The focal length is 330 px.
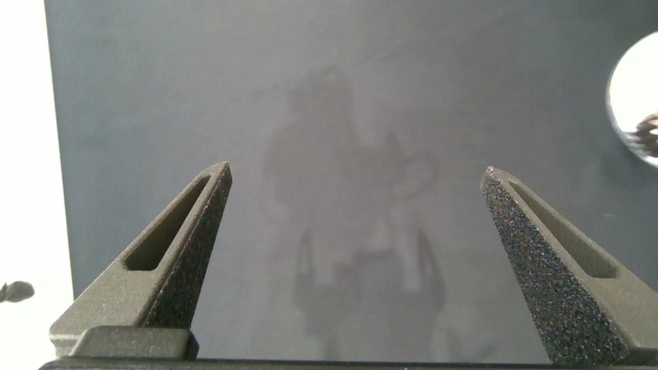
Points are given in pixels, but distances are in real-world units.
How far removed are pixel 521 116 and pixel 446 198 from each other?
4.08 inches

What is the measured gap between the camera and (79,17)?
0.37m

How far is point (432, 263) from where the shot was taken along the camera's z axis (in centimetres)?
29.4

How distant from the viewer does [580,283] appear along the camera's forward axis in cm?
7.5

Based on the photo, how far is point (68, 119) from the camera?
1.155ft

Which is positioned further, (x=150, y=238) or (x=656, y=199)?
(x=656, y=199)

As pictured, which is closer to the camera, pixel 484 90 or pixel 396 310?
pixel 396 310

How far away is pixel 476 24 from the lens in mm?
323

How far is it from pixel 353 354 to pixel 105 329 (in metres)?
0.27

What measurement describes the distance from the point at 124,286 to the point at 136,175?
0.30m

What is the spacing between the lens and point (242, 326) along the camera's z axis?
30.3cm

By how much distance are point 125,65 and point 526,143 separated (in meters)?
0.41

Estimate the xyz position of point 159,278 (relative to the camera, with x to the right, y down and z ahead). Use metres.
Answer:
(-0.038, 0.021, 0.074)

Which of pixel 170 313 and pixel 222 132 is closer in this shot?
pixel 170 313

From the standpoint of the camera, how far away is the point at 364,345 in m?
0.29

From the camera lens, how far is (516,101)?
0.31 meters

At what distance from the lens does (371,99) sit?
1.057ft

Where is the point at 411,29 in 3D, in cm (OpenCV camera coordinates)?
(8.2, -15.4, 32.9)

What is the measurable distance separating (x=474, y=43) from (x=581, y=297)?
0.31 m

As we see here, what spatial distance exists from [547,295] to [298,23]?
1.098ft

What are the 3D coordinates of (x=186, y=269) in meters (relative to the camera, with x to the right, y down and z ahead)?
(-0.036, 0.022, 0.084)
